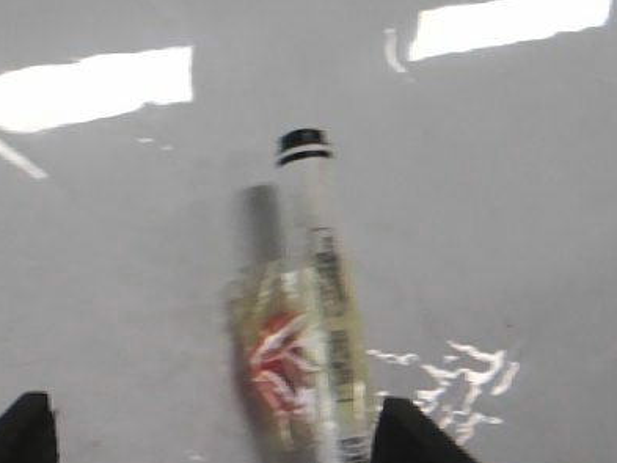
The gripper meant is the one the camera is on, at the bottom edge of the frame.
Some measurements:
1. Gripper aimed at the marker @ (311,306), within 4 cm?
yes
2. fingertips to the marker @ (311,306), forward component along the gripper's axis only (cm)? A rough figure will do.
7
